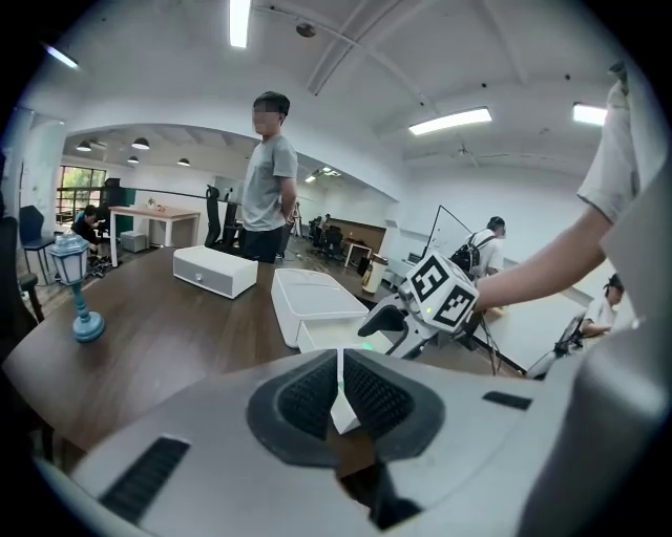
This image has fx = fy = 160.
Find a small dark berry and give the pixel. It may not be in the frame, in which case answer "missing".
missing
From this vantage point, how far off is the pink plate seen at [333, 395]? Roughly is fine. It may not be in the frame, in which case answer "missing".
missing
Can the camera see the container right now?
Yes
